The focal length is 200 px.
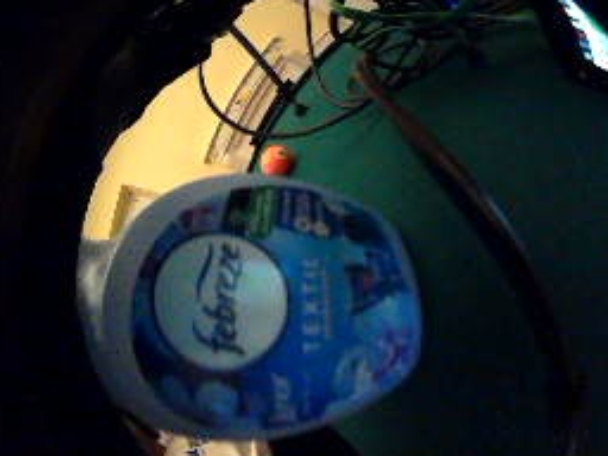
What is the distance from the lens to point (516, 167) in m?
0.047

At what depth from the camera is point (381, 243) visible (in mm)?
80

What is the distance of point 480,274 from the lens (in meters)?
0.055

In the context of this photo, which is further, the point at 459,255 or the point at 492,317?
the point at 459,255

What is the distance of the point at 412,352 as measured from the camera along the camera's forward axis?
0.060m

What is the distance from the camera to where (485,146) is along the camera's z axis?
0.208ft

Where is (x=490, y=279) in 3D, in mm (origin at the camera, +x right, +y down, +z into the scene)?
(73, 20, 51)

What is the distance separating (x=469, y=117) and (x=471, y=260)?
8.7cm

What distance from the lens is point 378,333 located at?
2.16 inches

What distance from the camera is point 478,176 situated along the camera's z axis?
6.6cm

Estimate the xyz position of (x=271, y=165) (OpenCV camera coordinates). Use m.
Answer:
(-0.058, -0.106, 0.323)

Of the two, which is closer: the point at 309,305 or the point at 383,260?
the point at 309,305

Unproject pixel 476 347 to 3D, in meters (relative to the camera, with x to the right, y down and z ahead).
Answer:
(0.067, 0.050, 0.046)

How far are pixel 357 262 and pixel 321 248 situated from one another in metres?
0.015

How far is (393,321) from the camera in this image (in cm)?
6.0

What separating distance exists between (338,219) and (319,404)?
2.50 inches

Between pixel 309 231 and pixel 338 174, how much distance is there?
0.140 meters

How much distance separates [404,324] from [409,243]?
0.049 meters

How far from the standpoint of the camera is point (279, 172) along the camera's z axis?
328 millimetres

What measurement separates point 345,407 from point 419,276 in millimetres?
72
